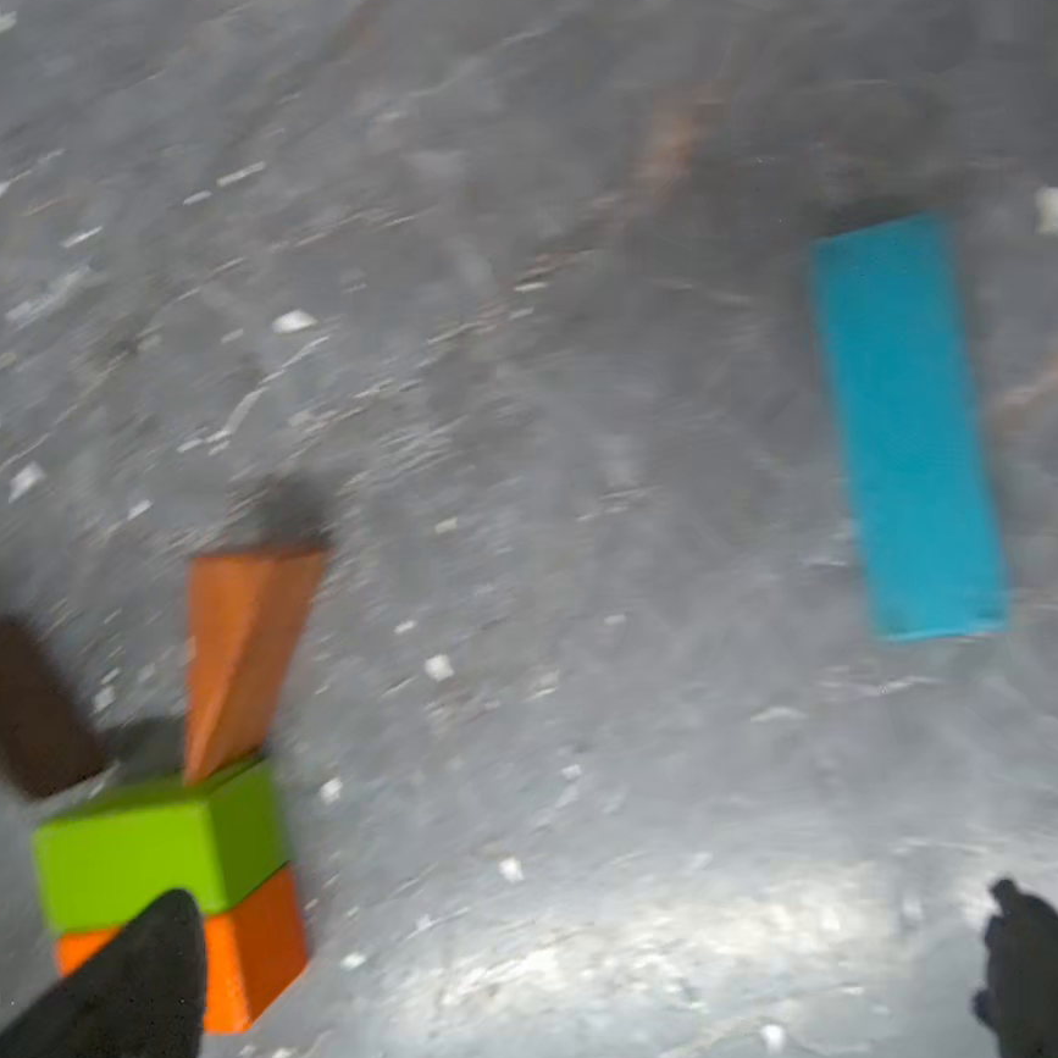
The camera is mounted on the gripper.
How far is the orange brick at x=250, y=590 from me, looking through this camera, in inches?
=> 8.6 in
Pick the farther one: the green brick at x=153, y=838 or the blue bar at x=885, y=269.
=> The green brick
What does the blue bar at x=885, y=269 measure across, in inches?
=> 1.2 in
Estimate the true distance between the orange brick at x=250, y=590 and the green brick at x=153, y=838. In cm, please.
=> 7.1 cm
